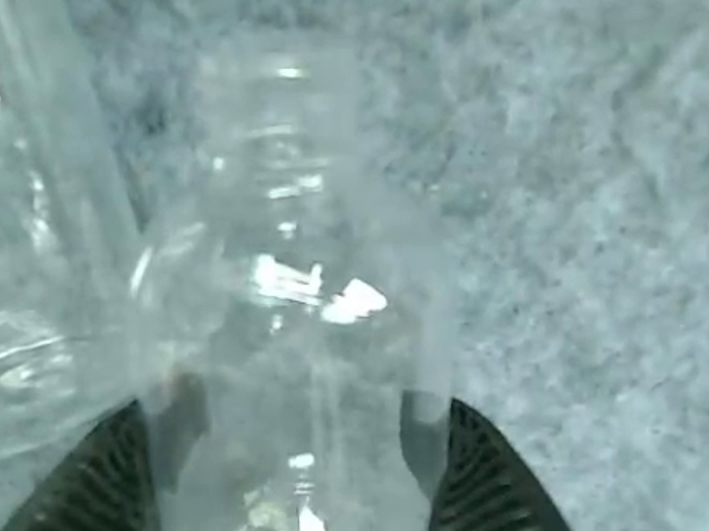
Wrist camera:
Input: Find which of pixel column 58, row 514 and pixel column 114, row 37 lies farther from the camera. Answer in a sentence.
Output: Between pixel column 58, row 514 and pixel column 114, row 37, the more distant from the lens is pixel column 114, row 37.
Input: depth of pixel column 2, row 389
Answer in a sentence.
Output: The photo places pixel column 2, row 389 at a depth of 132 mm.
Input: how much farther is pixel column 31, row 192 compared to pixel column 484, row 483
Answer in a sentence.
Output: With pixel column 484, row 483 set to zero depth, pixel column 31, row 192 sits at 23 mm.
